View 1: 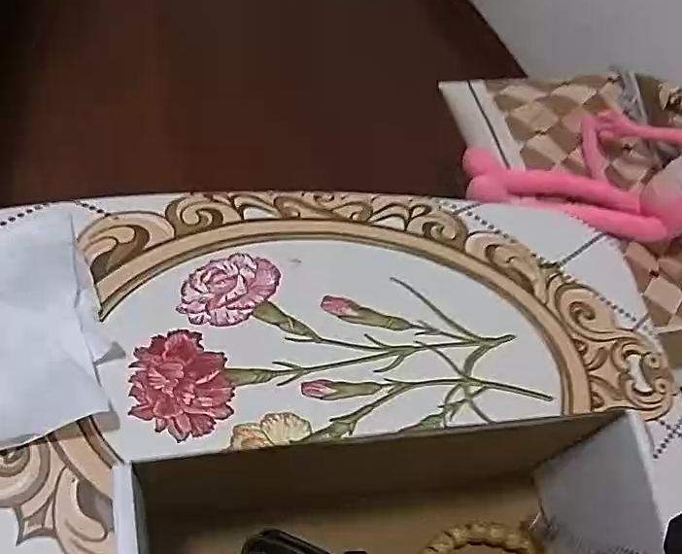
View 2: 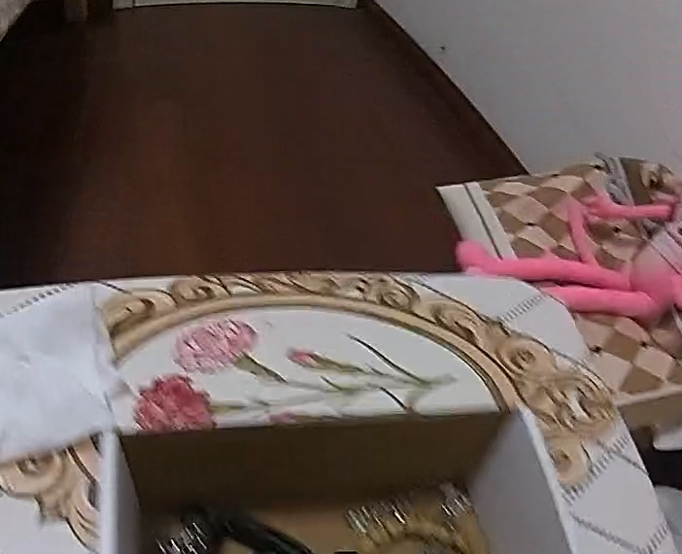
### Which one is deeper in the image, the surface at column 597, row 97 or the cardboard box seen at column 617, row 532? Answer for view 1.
the surface at column 597, row 97

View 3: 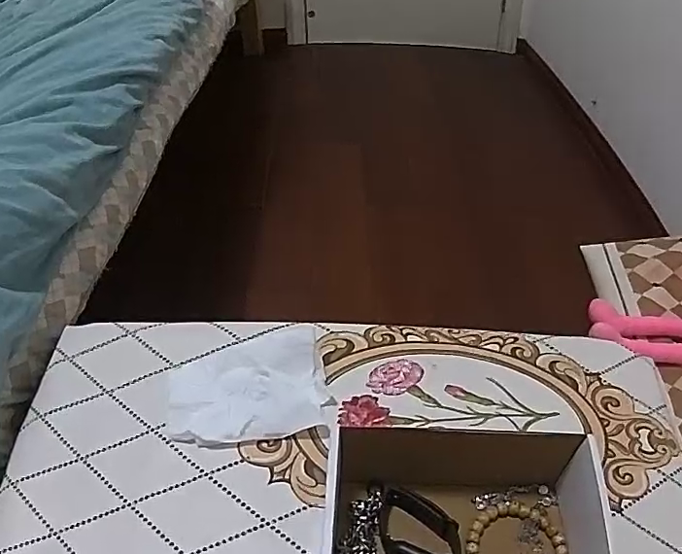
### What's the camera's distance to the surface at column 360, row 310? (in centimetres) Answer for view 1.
27.3 cm

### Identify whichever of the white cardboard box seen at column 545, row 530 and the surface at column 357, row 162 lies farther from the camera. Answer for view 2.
the surface at column 357, row 162

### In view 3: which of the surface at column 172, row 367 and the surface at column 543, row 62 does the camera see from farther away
the surface at column 543, row 62

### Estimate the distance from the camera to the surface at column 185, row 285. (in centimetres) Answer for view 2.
36.0 cm

